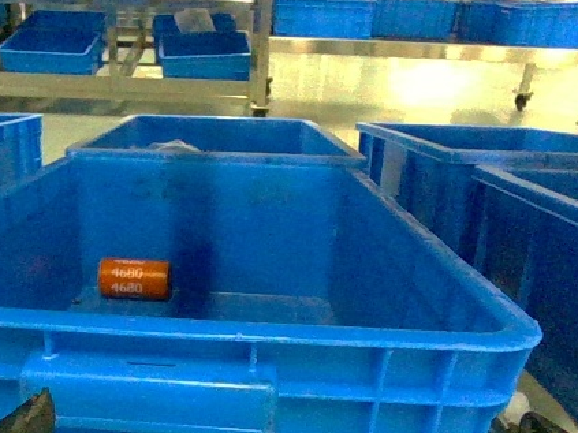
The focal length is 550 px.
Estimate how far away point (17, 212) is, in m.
0.45
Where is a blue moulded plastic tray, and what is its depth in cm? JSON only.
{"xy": [282, 420], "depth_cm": 23.2}
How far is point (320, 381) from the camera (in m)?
0.23
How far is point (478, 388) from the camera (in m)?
0.23
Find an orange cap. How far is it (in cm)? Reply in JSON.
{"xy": [125, 277], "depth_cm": 60.0}
